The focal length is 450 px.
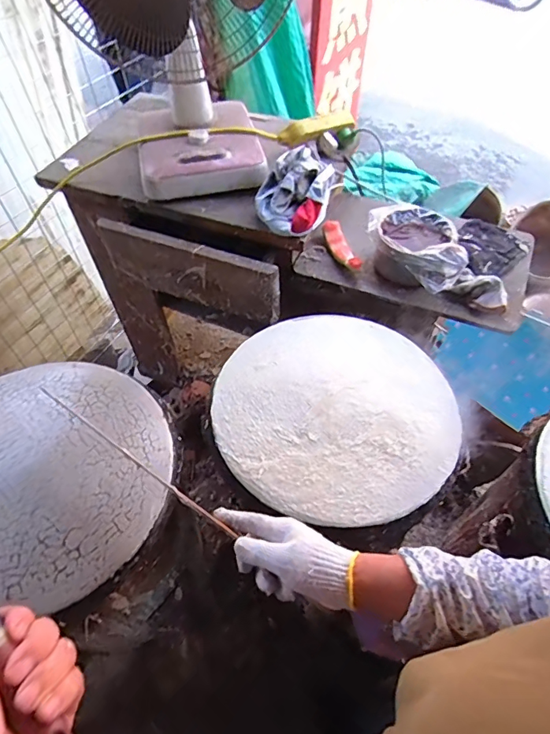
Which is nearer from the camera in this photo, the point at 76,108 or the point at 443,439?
the point at 443,439

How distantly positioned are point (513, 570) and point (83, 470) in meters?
0.529

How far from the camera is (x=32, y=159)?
1192mm

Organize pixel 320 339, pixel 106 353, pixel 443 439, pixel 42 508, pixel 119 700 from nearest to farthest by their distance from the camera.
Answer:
pixel 42 508, pixel 443 439, pixel 320 339, pixel 119 700, pixel 106 353

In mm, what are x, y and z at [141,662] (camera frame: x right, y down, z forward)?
(-346, 765, 1157)

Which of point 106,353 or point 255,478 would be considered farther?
point 106,353

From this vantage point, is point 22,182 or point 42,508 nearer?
point 42,508

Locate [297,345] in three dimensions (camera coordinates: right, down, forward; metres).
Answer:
(0.038, -0.036, 0.754)

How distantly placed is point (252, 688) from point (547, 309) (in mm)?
1717

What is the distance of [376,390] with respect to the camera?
0.705 meters

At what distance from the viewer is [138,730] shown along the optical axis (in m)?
1.084

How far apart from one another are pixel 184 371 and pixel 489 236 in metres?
0.948

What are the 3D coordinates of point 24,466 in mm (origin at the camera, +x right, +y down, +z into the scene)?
(-345, 136, 615)

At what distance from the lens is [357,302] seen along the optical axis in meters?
0.880

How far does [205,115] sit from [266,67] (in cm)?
57.3

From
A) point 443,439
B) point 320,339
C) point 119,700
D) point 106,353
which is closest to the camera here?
point 443,439

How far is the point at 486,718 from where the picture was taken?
0.833 ft

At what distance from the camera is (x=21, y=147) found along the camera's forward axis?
3.800 ft

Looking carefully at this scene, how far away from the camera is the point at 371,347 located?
74.9cm

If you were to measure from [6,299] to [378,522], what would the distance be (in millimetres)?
1212

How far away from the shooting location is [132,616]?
0.764 m

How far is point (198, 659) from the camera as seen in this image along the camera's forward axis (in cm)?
121.8

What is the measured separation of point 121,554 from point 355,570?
0.306 m
